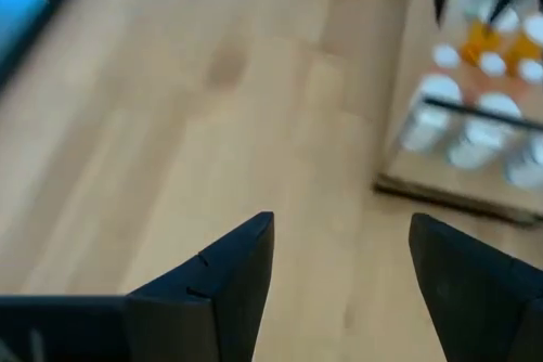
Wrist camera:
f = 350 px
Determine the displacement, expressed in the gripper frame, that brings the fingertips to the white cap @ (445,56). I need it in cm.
14.1 centimetres right, 4.1 centimetres up and 31.7 centimetres forward to reach the white cap @ (445,56).
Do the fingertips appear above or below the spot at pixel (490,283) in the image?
In the image, the fingertips are above the spot at pixel (490,283).
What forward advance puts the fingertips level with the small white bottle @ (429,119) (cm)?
25.0 centimetres from the fingertips.
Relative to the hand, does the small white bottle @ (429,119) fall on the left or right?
For the small white bottle @ (429,119), it's right.
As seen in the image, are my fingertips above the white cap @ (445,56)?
No.
